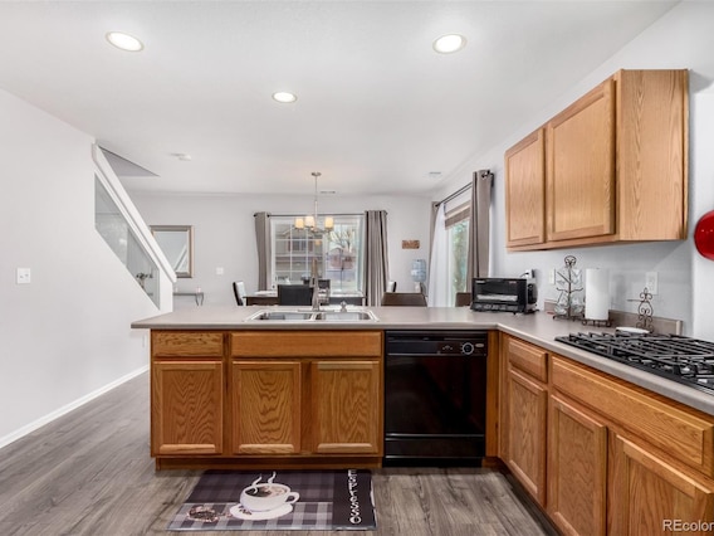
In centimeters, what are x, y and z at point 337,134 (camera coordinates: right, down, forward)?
(-19, -124, 340)

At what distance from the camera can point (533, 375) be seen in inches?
70.0

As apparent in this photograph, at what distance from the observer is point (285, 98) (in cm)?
264

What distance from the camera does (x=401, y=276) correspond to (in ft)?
21.6

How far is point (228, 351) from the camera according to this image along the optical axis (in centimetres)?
209

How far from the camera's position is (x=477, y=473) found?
2.22 m

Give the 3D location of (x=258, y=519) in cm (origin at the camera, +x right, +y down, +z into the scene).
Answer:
(-48, 121, 175)

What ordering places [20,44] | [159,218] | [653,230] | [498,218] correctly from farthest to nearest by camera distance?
[159,218] → [498,218] → [20,44] → [653,230]

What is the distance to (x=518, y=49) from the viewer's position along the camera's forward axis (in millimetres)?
2095

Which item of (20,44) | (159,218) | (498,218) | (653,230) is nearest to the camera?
(653,230)

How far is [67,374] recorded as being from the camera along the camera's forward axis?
9.83ft

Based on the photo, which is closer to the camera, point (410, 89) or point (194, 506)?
point (194, 506)

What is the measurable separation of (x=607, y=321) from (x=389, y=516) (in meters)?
1.52

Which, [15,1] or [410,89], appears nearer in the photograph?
[15,1]

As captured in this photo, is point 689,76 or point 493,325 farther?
point 493,325

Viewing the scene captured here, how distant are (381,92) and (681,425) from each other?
2.37 metres

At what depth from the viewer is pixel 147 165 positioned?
437cm

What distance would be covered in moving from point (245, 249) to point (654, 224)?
5.77 metres

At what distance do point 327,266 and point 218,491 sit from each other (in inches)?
189

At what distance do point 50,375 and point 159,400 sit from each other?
153 cm

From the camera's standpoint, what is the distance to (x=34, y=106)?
272cm

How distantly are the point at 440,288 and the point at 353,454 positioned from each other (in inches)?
160

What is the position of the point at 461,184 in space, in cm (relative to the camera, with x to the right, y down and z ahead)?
(137, -111, 491)
